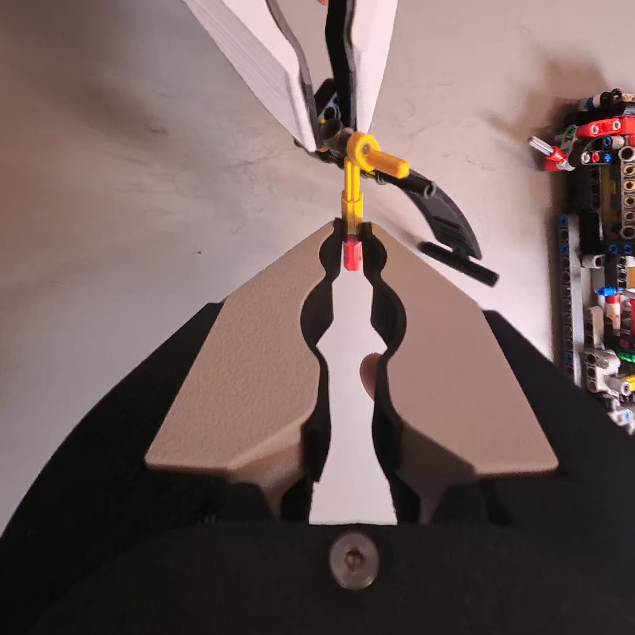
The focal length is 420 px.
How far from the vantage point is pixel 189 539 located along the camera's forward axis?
0.187 ft

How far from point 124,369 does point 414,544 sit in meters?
0.160

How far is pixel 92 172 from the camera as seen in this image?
0.169m

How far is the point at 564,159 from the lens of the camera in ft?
0.664

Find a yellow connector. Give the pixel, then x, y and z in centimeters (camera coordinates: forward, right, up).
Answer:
[362,151], at (10.9, 1.3, 4.7)

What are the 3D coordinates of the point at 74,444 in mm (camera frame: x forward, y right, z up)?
(73, -37, -18)

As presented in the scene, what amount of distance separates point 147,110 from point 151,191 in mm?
33

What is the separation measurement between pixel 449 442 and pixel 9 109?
188 millimetres

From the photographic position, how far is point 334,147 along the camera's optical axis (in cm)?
11.2

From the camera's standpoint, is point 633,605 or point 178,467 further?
point 178,467

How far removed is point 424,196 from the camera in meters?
0.126

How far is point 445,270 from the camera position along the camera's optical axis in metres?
0.218

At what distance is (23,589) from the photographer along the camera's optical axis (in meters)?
0.059

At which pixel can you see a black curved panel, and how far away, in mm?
(444,222), 156 mm

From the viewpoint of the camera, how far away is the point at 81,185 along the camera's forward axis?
0.553 feet

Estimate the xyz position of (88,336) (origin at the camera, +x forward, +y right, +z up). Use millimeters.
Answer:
(180, -89, -5)

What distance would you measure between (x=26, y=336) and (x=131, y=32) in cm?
12.5
